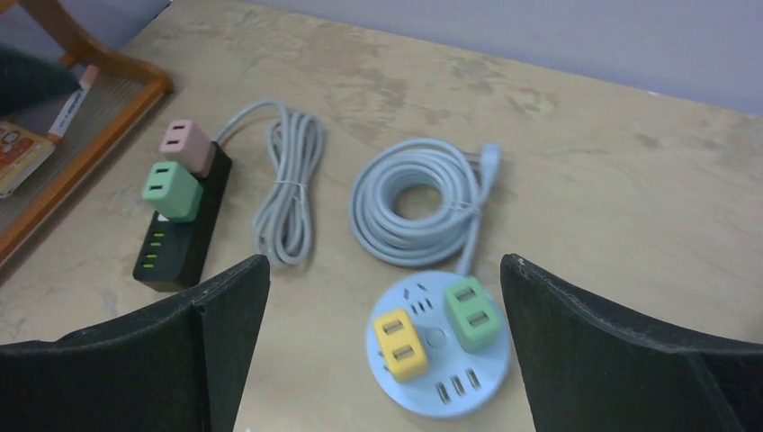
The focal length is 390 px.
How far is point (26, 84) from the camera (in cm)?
19.3
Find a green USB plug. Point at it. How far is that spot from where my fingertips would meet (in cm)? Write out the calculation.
Where the fingertips would meet: at (384, 262), depth: about 15.0 cm
Green USB plug: at (173, 191), depth: about 34.2 cm
Forward = object depth - fingertip depth = 34.2 - 15.0 = 19.2 cm
Right of the fingertips: about -18.8 cm
Down from the fingertips: about -4.3 cm
Distance = sqrt(forward^2 + right^2 + down^2) = sqrt(19.2^2 + (-18.8)^2 + (-4.3)^2) = 27.2 cm
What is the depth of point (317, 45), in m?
0.519
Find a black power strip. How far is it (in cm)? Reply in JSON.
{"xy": [167, 269], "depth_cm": 35.0}
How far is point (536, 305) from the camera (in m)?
0.114
